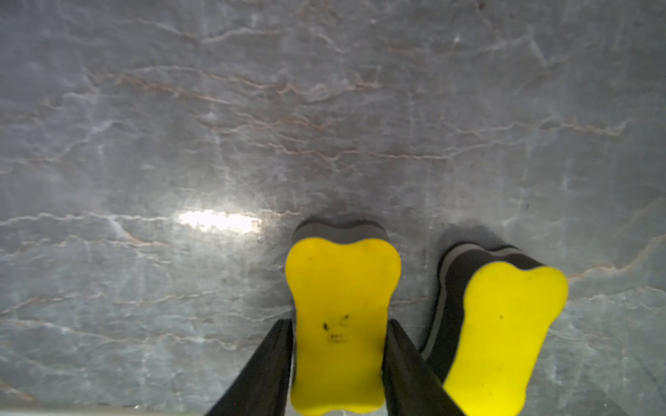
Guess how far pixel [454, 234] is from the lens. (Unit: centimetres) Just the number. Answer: 9.9
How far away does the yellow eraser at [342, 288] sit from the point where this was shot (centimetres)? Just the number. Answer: 7.9
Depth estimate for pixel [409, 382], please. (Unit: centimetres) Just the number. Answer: 6.7
